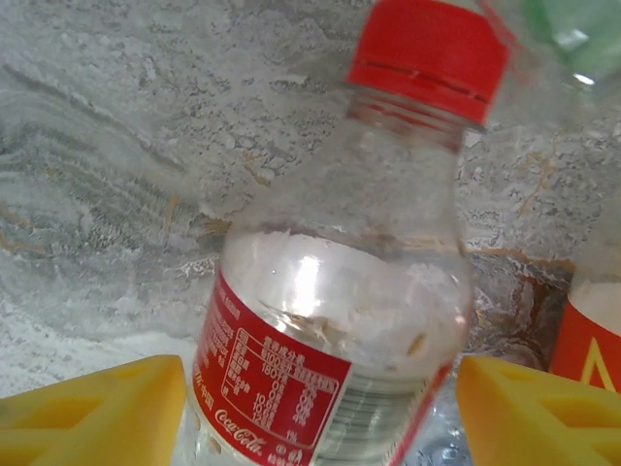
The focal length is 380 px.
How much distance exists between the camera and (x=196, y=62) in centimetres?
10.9

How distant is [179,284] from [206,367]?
0.055 meters

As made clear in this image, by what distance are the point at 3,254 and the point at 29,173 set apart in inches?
1.30

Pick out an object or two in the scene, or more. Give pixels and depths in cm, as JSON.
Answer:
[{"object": "red-capped bottle", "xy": [340, 291], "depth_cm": 7.3}]

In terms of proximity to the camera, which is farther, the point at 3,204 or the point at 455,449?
the point at 455,449

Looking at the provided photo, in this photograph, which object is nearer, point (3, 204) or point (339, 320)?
point (339, 320)

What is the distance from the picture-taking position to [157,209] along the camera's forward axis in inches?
4.88

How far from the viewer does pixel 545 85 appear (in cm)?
10.8

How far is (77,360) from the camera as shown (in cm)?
14.5

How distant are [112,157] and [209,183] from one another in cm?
3.1

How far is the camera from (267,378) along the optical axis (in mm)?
73

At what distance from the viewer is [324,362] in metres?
0.069

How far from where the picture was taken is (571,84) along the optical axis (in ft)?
0.352

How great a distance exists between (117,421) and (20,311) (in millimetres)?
105

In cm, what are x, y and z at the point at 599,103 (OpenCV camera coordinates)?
(8.2, -3.8, 10.9)

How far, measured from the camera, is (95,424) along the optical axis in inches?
2.39

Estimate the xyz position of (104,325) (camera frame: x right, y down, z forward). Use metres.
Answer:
(-0.078, 0.034, 0.139)
